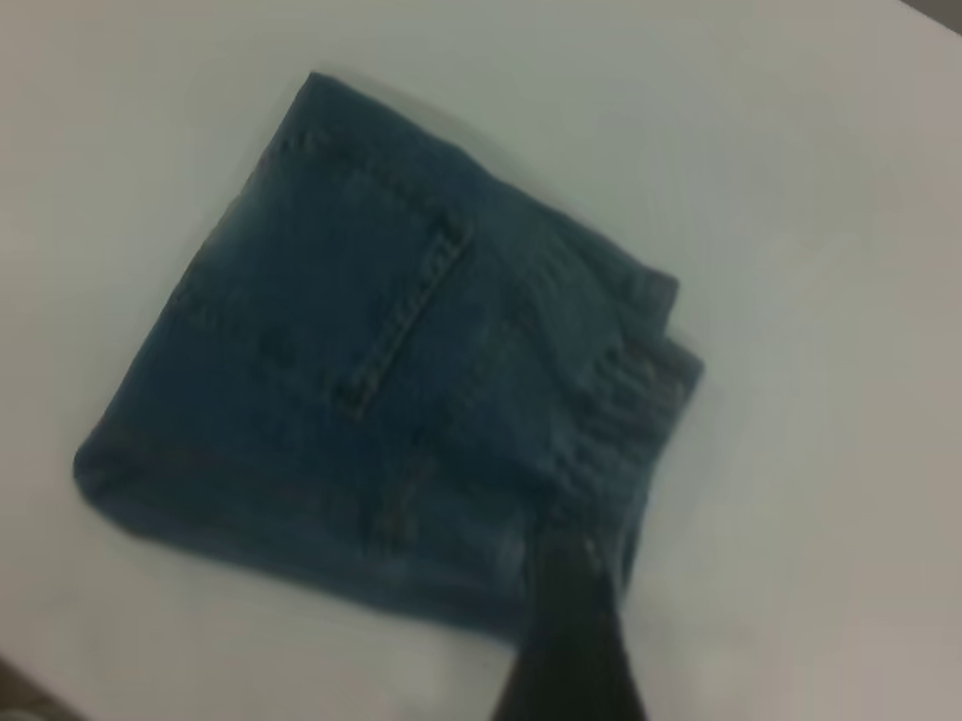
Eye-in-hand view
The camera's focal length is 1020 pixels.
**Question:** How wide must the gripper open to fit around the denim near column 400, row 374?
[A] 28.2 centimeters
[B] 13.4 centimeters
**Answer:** A

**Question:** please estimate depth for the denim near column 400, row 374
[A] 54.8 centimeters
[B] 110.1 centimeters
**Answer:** A

